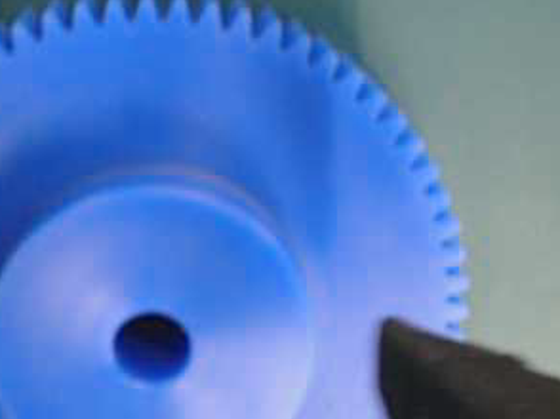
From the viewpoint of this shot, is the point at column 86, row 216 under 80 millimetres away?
no

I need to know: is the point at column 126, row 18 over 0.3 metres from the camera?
no

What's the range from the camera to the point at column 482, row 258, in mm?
around 210 millimetres

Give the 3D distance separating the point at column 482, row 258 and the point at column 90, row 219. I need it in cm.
around 7 centimetres

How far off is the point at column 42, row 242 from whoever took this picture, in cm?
around 18 centimetres

